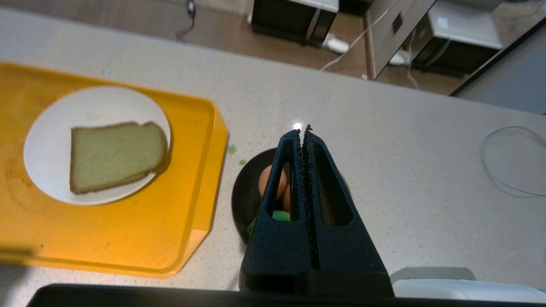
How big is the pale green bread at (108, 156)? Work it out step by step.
Actual size ≈ 13.5 cm
Opposite edges: (70, 161), (166, 151)
Size in pixels = √((166 − 70)² + (161 − 151)²) = 97 px
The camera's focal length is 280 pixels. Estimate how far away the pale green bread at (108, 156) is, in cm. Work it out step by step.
Distance = focal length × actual size ÷ size in pixels = 280 × 13.5 ÷ 97 = 39.0 cm
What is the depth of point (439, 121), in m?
0.60
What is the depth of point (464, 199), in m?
0.54
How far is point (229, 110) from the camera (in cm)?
51.0
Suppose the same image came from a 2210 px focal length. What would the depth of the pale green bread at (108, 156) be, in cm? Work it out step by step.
Distance = focal length × actual size ÷ size in pixels = 2210 × 13.5 ÷ 97 = 307.6 cm
